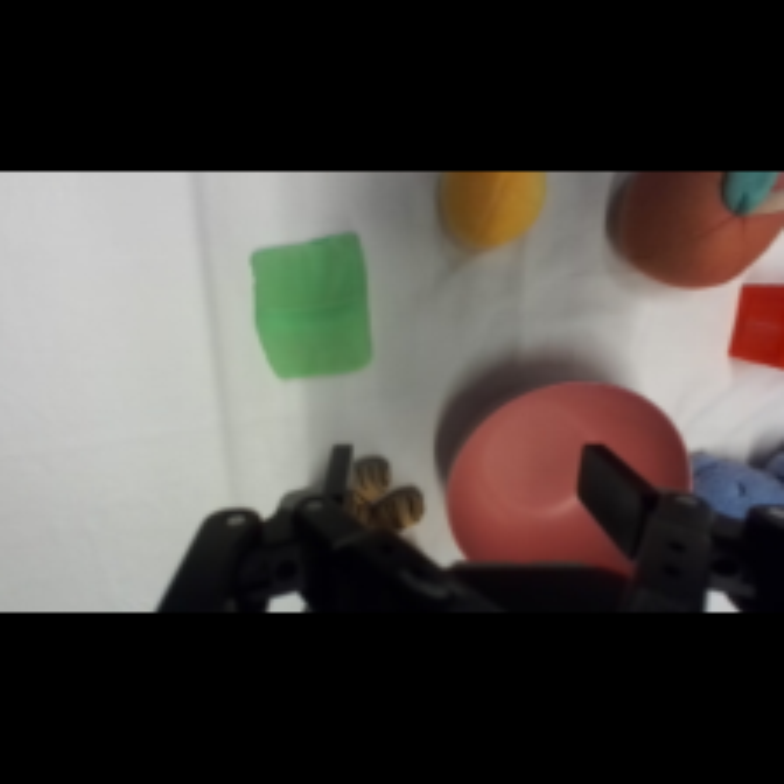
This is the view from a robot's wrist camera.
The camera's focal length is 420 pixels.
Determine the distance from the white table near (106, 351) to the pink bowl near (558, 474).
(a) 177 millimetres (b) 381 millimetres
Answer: b
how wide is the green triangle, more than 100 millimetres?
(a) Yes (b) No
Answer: b
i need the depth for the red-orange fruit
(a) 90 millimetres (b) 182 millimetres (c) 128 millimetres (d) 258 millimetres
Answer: d
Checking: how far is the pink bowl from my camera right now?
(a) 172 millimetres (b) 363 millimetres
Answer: b
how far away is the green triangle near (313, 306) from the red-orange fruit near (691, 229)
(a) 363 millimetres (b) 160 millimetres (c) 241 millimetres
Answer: c
